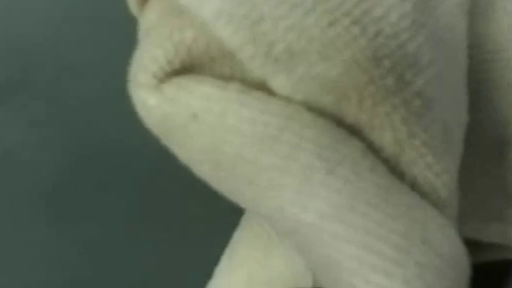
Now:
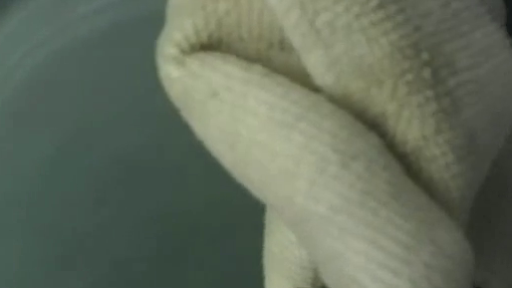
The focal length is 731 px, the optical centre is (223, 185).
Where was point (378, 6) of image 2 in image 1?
moved
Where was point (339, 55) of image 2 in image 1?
moved
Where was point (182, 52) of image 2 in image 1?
moved
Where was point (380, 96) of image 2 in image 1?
moved
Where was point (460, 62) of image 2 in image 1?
moved
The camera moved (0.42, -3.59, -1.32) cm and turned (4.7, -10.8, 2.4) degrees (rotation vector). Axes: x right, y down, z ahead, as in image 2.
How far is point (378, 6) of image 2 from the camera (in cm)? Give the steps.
Same point in image 1: it moved, so can't triangulate
Depth: about 13.4 cm
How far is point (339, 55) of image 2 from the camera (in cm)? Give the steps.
Same point in image 1: it moved, so can't triangulate
Depth: about 13.4 cm
